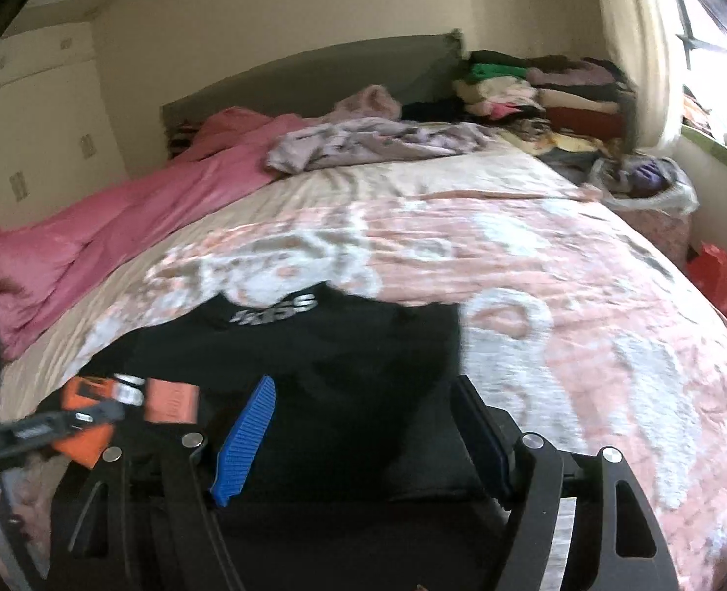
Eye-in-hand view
[request] What's the camera depth reading for the grey headboard located at x=316, y=79 (inches)?
[reply] 58 in
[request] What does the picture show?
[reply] A gripper is held over a black garment spread on a bed, with a pile of folded clothes and a basket in the background.
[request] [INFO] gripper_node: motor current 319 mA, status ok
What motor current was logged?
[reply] The logged motor current was 319 mA.
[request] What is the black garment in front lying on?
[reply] It is lying on the patterned pink and white cover of the bed.
[request] How far is the lilac garment located at x=375, y=143 from where the picture was taken (inches)?
[reply] 31 in
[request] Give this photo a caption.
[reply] Laundry on a bed, seen from behind a gripper.
